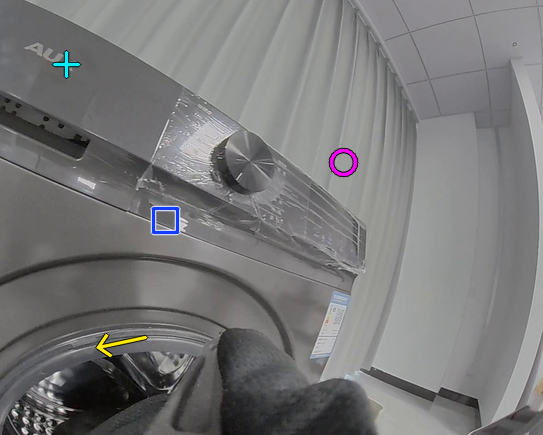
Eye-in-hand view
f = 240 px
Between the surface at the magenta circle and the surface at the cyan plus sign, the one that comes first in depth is the surface at the cyan plus sign.
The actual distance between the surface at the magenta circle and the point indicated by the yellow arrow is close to 1.406 m.
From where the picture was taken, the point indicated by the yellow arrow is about 0.146 m away.
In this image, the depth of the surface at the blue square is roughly 0.177 m.
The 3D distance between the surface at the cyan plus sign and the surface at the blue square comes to 0.143 m.
